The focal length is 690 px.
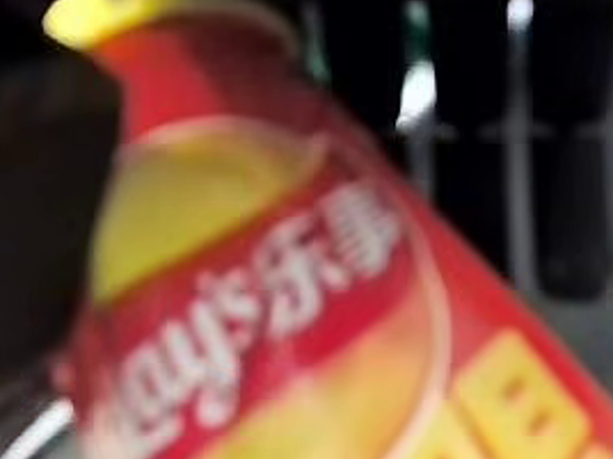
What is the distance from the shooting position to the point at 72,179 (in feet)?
0.261

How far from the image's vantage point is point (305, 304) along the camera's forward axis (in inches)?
2.82

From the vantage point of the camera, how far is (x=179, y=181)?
8.9 centimetres

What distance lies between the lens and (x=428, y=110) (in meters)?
0.161

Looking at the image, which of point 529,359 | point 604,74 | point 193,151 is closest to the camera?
point 529,359

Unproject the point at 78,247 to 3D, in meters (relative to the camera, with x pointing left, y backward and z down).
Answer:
(0.022, -0.075, 0.001)

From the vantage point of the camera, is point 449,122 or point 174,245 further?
point 449,122

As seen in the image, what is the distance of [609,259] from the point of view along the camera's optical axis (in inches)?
5.13

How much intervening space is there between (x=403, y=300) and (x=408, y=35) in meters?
0.076

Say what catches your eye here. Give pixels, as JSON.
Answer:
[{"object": "red can", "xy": [346, 428]}]

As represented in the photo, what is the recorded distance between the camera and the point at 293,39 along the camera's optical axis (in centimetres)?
10.5

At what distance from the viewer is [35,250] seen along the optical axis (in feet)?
0.222

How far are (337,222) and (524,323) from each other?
0.085ft

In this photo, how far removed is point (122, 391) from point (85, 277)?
0.014 metres

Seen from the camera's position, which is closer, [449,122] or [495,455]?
[495,455]

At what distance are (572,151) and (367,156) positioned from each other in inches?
2.21

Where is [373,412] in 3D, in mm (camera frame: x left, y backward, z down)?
(-7, -73, 18)

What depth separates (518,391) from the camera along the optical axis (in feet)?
0.223
